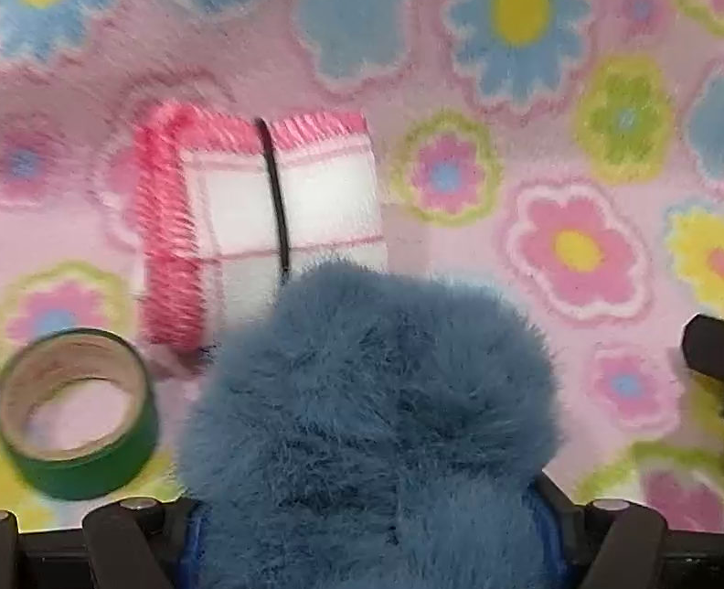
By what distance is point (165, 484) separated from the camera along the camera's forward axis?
17.3 centimetres

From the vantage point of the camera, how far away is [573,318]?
227 millimetres

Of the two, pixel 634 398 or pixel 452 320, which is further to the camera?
pixel 634 398

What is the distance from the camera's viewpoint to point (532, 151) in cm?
27.3

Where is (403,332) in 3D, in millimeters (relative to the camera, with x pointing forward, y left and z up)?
(130, -8, -7)

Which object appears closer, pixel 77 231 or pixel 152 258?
pixel 152 258

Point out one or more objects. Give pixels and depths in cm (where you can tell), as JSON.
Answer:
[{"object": "fluffy blue plush", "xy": [375, 449], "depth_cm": 11.9}, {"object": "green tape roll", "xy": [78, 412], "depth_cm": 18.4}, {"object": "black band", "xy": [275, 187]}]

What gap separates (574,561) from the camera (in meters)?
0.099

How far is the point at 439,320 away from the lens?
0.133 m

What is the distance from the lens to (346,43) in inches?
9.89

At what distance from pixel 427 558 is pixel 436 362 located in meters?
0.037

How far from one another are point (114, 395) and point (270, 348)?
0.271 feet

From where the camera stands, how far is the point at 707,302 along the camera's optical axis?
0.237 metres

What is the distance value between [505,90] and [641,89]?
6.3cm

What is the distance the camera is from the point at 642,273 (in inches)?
9.67

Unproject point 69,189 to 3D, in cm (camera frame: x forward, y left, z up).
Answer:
(24.4, 11.3, 4.1)

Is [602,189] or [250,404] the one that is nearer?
[250,404]

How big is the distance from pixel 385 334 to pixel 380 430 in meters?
0.019
